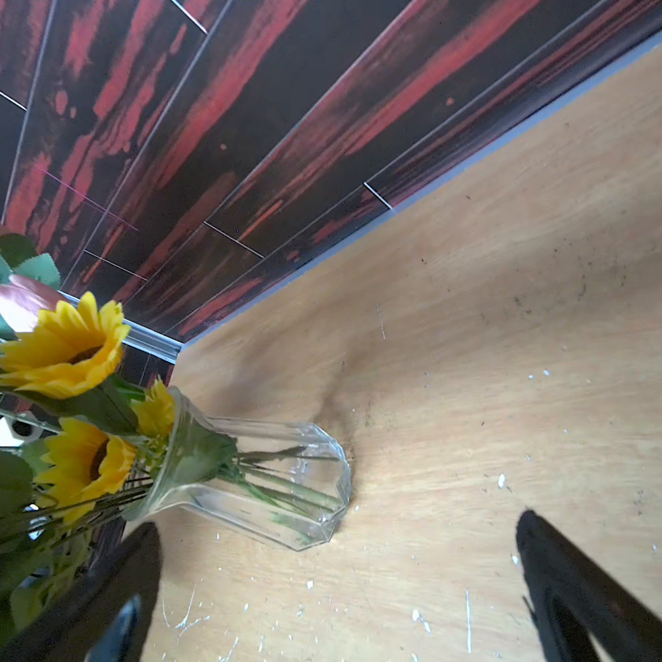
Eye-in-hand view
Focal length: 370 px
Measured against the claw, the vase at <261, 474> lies left.
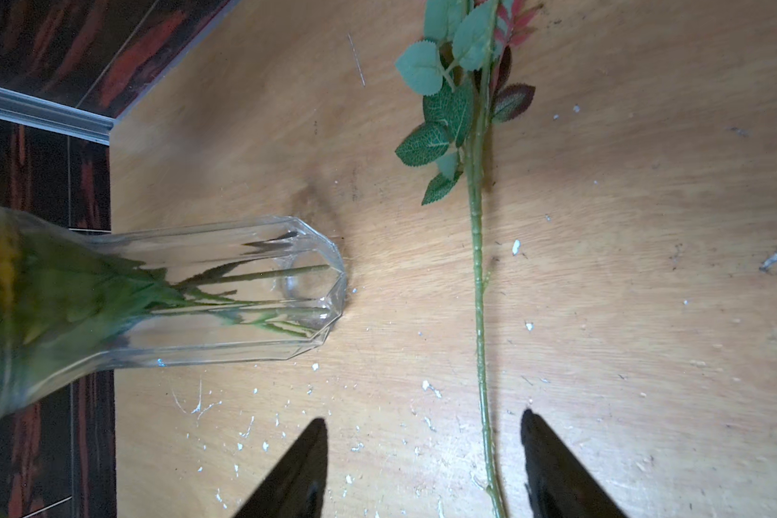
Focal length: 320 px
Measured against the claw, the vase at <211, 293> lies left.
